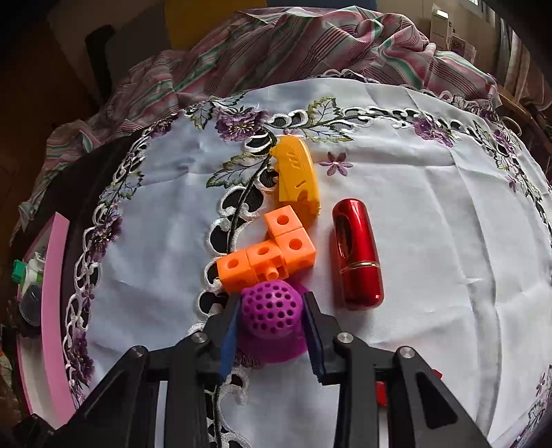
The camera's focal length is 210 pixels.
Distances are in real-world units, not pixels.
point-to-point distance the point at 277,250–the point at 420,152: 18.2 cm
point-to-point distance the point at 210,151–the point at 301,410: 24.0 cm
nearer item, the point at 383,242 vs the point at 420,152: the point at 383,242
